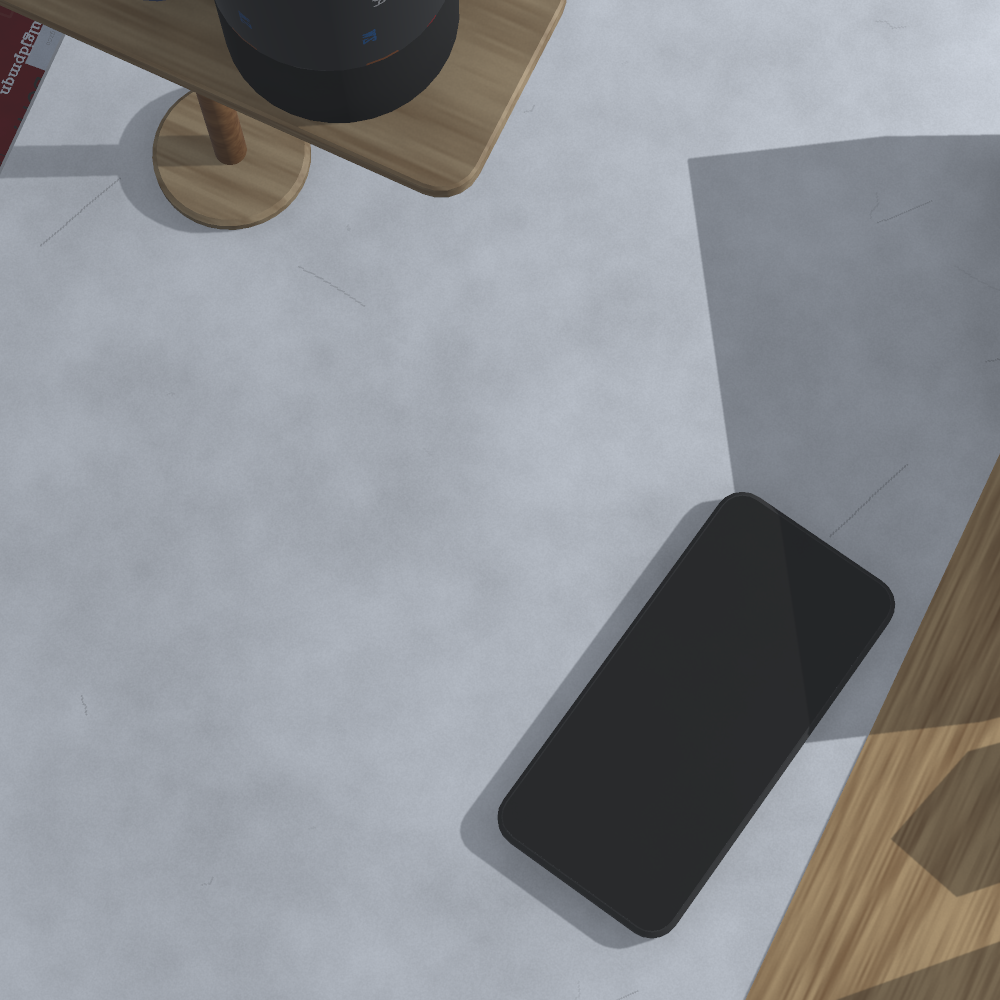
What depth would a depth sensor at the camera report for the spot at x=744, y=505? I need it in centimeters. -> 101.2 cm
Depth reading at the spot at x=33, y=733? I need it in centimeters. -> 100.2 cm
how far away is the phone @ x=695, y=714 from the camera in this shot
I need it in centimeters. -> 99.1 cm
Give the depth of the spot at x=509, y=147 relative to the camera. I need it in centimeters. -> 106.0 cm
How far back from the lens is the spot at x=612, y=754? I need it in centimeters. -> 98.8 cm
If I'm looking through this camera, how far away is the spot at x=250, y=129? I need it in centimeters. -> 105.5 cm
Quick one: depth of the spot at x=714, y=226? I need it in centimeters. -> 105.0 cm
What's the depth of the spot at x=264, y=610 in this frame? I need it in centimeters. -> 101.3 cm
